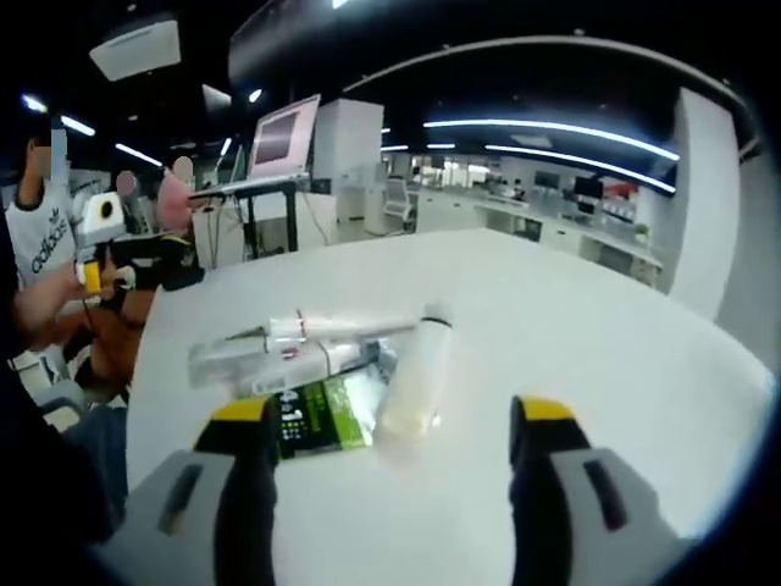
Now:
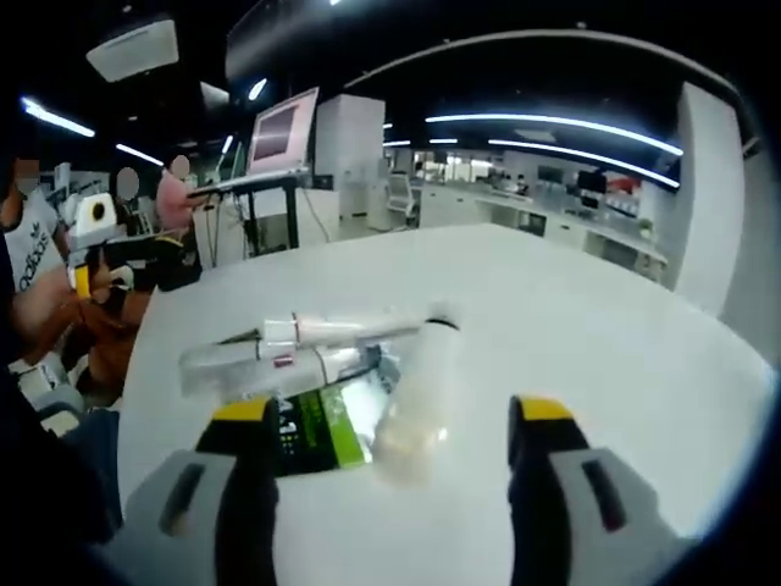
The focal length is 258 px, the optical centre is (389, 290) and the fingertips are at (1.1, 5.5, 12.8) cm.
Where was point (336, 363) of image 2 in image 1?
[339, 356]
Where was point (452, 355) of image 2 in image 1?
[446, 351]
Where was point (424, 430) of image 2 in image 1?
[419, 418]
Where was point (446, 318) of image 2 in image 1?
[440, 317]
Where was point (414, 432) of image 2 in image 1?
[410, 421]
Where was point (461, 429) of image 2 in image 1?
[456, 416]
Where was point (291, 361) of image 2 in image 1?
[296, 355]
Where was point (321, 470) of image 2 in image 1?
[325, 452]
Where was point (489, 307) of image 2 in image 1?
[482, 307]
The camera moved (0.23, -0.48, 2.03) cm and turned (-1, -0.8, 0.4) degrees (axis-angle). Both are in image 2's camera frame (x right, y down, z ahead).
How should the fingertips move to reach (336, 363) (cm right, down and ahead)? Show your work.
Match in image 1: (339, 356)
Lens distortion: small
Without the rotation = (339, 356) rotated by (1, 0.8, -0.4) degrees = (343, 351)
Parallax in y = 351 − 363 = -12 px
Pixels from centre = 351 − 290 = 61 px
Depth = (focal length × move down − pixels from centre × move ahead) ÷ parallax = (258 × (-0.48) − 61 × 2.03) ÷ (-12) = (-123.84 − 123.83) ÷ (-12) = -247.67 ÷ (-12) = 20.6 cm
Right of the camera ≈ -4.5 cm
Down from the camera ≈ 6.1 cm
Offset = (right, down, depth) − fingertips = (-4.5, 6.1, 20.6) − (1.1, 5.5, 12.8) = (-5.6, 0.6, 7.8) cm
Would the fingertips close on that exact spot? no
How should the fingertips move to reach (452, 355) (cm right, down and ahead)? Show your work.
Match in image 1: (446, 351)
Lens distortion: too large to triangulate
Depth by eye ≈ 21.3 cm
Right of the camera ≈ 5.4 cm
Down from the camera ≈ 5.6 cm
Offset = (right, down, depth) − fingertips = (5.4, 5.6, 21.3) − (1.1, 5.5, 12.8) = (4.3, 0.1, 8.5) cm
Would the fingertips close on that exact spot? no
